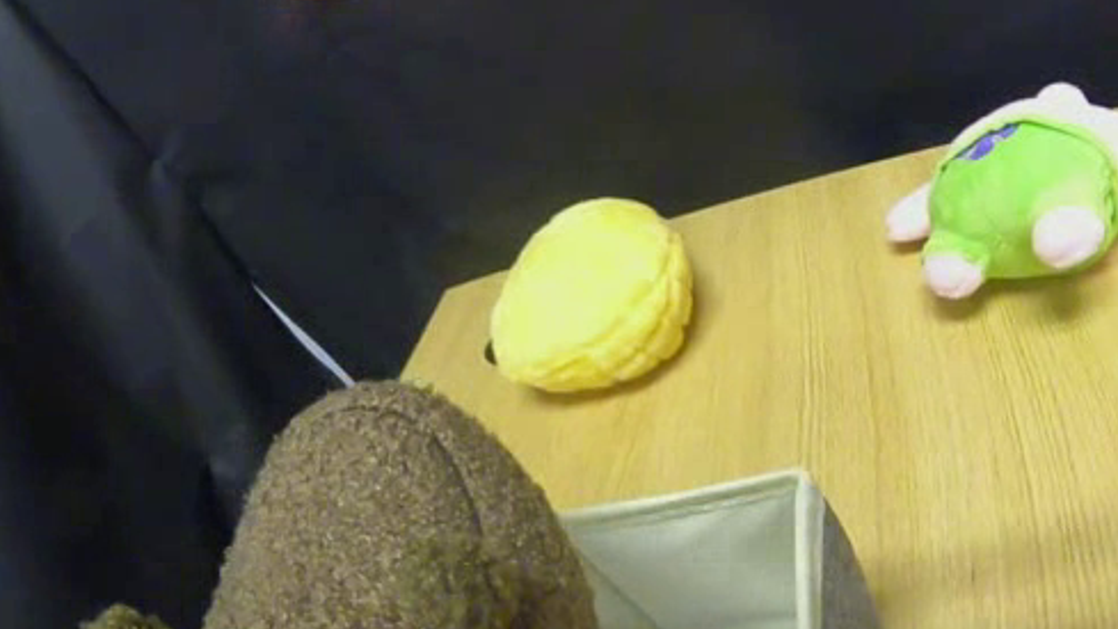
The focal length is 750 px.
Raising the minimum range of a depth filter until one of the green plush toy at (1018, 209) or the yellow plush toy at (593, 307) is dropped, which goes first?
the green plush toy
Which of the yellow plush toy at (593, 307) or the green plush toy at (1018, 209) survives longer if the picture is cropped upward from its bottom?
the green plush toy
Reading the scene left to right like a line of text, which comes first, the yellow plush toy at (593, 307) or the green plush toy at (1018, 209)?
the yellow plush toy
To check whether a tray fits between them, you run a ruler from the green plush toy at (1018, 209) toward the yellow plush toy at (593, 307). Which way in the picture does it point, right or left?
left
